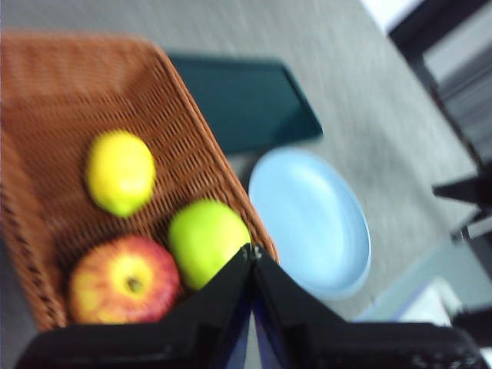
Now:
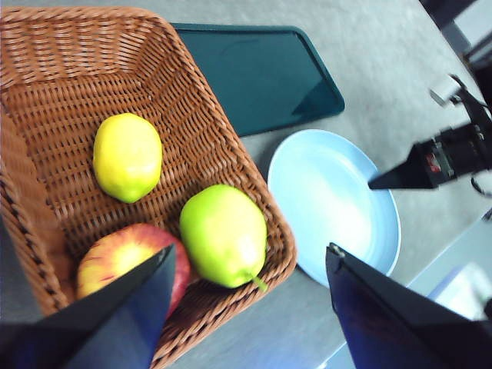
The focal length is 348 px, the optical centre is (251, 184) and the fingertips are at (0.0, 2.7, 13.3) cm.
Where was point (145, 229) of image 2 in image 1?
[138, 240]
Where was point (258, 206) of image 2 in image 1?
[243, 220]
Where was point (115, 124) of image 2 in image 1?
[109, 142]
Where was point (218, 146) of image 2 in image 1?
[206, 165]
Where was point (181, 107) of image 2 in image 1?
[171, 127]
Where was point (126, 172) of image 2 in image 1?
[119, 187]
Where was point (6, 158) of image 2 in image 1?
[6, 172]
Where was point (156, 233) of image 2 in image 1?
[147, 245]
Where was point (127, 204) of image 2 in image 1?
[116, 218]
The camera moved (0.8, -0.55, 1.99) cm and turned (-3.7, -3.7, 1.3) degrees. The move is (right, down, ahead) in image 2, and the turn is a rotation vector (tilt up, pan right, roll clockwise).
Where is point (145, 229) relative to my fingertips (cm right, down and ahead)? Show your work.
In image 1: (138, 240)
Lens distortion: small
Corrected for the turn = (138, 240) rotated by (3.7, 3.7, -1.3) degrees = (164, 219)
Parallax in x = 164 - 145 = 19 px
Pixels from centre = 164 - 251 = -87 px
Depth = (focal length * move right - pixels from centre * move ahead) / parallax = (348 * 0.8 - (-87) * 1.99) / 19 = (278.4 - (-173.13)) / 19 = 451.53 / 19 = 23.8 cm
Right of the camera = (x - centre x) * depth / focal length = (145 - 251) * 23.8 / 348 = -7.2 cm
Down from the camera = (y - centre y) * depth / focal length = (229 - 184) * 23.8 / 348 = 3.1 cm
From the fingertips = (right, down, depth) - fingertips = (-7.2, 3.1, 23.8) - (0.0, 2.7, 13.3) = (-7.2, 0.4, 10.5) cm
Between the fingers? no
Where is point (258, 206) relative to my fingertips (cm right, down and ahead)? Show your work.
In image 1: (243, 220)
Lens distortion: small
Corrected for the turn = (243, 220) rotated by (3.7, 3.7, -1.3) degrees = (266, 197)
Parallax in y = 197 - 206 = -9 px, too small to triangulate
Depth ~ 33.0 cm
Right of the camera = (x - centre x) * depth / focal length = (258 - 251) * 33.0 / 348 = 0.7 cm
Down from the camera = (y - centre y) * depth / focal length = (206 - 184) * 33.0 / 348 = 2.1 cm
From the fingertips = (right, down, depth) - fingertips = (0.7, 2.1, 33.0) - (0.0, 2.7, 13.3) = (0.7, -0.6, 19.7) cm
Between the fingers? no
